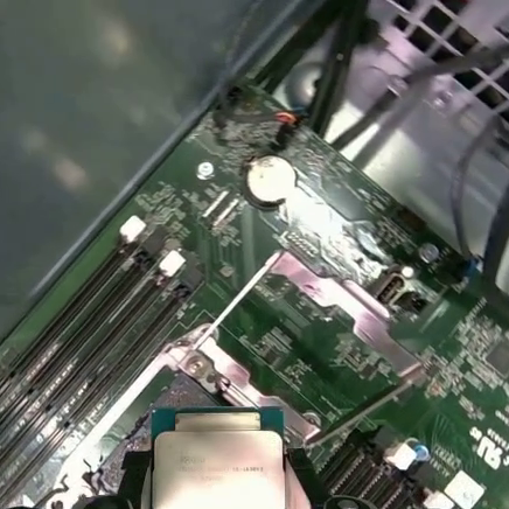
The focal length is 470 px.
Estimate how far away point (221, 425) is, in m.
0.157
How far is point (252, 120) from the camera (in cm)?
19.9
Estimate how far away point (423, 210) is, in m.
0.209
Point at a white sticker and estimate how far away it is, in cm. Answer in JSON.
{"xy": [465, 490], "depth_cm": 18.9}
